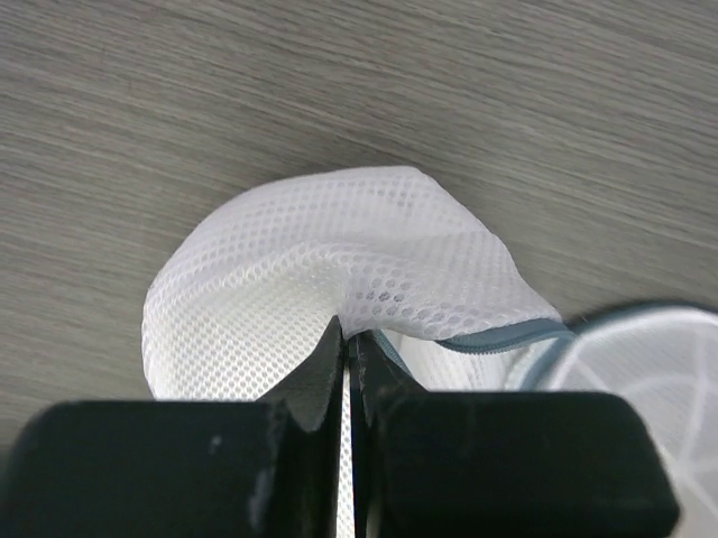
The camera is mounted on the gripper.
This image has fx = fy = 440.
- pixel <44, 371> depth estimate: 23.2 cm
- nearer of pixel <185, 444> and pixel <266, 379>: Pixel <185, 444>
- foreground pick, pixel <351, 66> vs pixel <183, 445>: Pixel <183, 445>
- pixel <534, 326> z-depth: 14.6 cm
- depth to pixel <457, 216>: 17.2 cm
